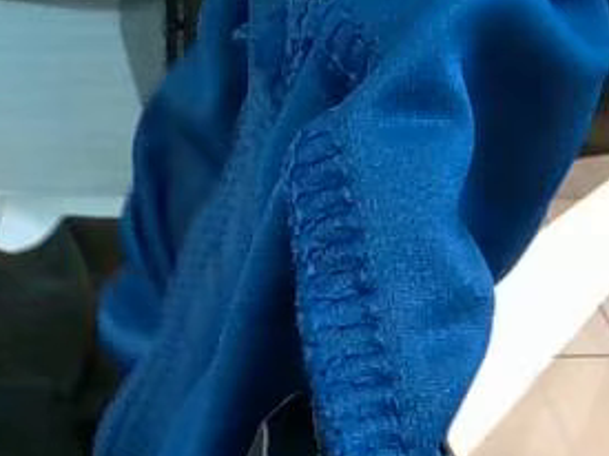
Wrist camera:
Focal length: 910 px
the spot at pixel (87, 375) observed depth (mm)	411
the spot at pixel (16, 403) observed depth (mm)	350
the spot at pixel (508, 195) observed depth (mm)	112
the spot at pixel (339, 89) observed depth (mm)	105
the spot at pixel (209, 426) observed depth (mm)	100
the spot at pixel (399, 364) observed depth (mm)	72
